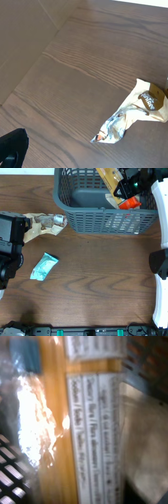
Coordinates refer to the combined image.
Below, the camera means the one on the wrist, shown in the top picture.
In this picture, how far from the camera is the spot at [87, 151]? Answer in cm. It's about 40.7 cm away.
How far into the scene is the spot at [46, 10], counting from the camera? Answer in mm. Maybe 601 mm.
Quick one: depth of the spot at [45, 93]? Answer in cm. The camera is 55.0 cm from the spot at [45, 93].
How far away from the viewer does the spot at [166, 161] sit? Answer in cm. Its depth is about 32.8 cm.
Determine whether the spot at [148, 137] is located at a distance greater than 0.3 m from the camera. Yes.
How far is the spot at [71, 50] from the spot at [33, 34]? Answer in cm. It comes to 15.4 cm.
